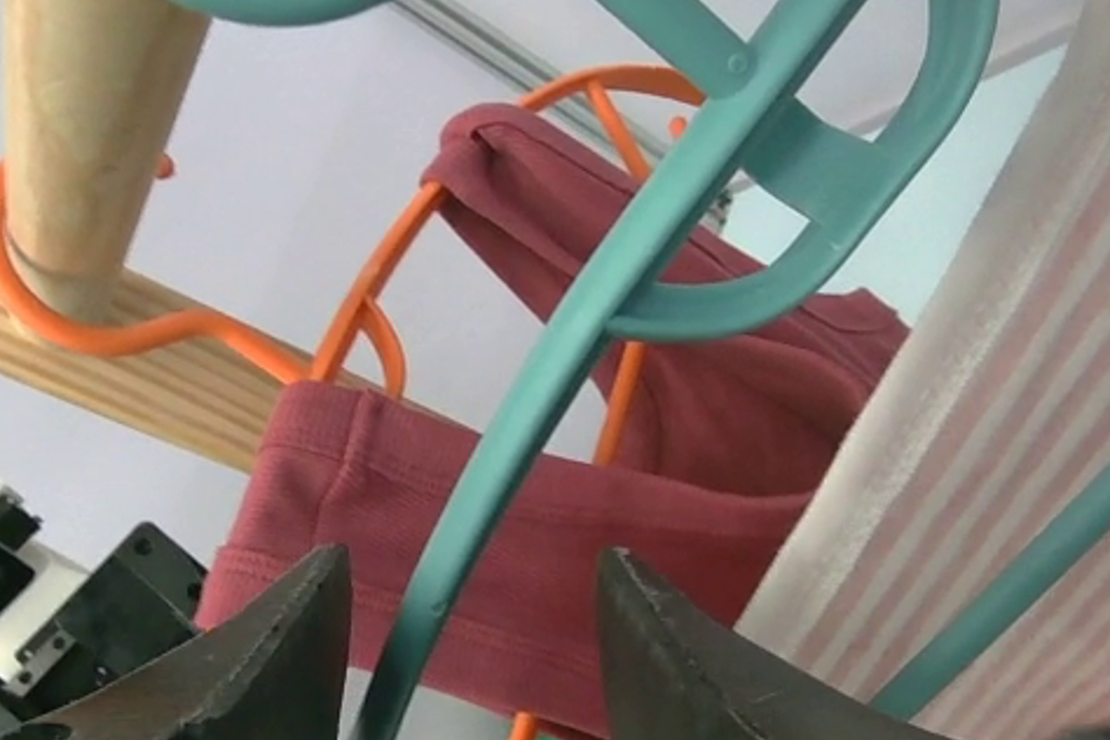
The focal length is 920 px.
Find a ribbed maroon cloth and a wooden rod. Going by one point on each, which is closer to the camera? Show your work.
Ribbed maroon cloth: at (736, 427), depth ≈ 32.4 cm
Wooden rod: at (101, 52), depth ≈ 12.1 cm
Compare the depths: 12.1 < 32.4
Answer: wooden rod
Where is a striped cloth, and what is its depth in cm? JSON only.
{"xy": [1069, 319], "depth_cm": 13.3}
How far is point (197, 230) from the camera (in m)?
0.89
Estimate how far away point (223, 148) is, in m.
0.90
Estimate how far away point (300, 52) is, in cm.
94.2
